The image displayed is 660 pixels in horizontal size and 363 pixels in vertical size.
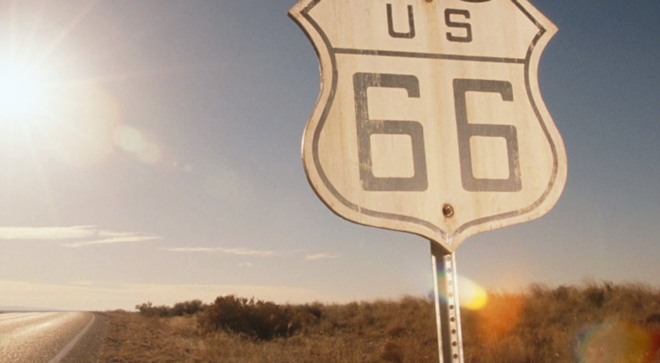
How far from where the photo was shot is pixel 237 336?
12.5 metres

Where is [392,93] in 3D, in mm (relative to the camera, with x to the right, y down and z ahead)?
(224, -313, 1798)

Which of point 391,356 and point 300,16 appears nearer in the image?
point 300,16

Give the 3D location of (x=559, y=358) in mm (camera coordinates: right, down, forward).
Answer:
(3315, 2553, 7309)

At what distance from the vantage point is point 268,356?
926 cm

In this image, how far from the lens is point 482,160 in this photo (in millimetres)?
1820

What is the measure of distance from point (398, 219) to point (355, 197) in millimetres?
171

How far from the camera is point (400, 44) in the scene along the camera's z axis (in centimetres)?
186

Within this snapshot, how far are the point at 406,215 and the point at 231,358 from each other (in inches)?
327

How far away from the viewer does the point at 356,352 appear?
30.5ft

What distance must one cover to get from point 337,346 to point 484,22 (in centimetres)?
907

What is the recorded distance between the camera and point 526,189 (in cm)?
185

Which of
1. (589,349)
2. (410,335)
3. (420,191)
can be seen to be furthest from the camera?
(410,335)

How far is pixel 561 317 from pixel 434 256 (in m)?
9.46

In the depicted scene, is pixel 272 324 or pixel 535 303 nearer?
pixel 535 303

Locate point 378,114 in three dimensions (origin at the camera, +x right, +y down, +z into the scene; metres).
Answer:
(0.17, -0.24, 1.77)

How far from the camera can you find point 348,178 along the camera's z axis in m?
1.70

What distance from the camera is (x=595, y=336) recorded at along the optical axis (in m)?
7.99

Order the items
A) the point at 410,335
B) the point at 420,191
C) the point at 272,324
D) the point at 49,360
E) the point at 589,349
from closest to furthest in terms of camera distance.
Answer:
the point at 420,191
the point at 589,349
the point at 49,360
the point at 410,335
the point at 272,324

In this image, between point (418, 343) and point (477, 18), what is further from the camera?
point (418, 343)

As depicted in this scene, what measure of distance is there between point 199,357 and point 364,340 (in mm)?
3784

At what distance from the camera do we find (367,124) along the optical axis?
175 centimetres

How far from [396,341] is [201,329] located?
6.80 m
